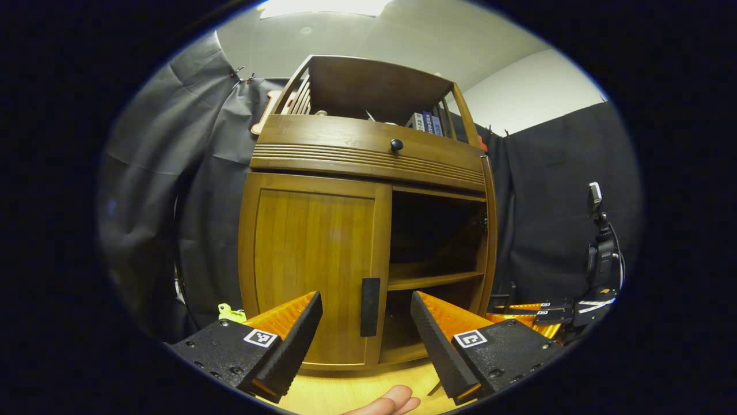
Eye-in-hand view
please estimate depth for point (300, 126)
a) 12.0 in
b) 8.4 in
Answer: a
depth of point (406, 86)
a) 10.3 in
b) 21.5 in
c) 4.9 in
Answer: b
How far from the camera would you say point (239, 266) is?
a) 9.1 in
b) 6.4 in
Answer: a
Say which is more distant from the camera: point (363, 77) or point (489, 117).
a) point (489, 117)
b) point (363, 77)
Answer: a
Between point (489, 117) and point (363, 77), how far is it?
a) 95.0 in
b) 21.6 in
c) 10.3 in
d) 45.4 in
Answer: d
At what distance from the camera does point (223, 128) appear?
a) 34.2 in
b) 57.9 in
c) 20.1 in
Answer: c
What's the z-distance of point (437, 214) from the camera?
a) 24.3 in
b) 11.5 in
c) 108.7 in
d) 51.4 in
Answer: a
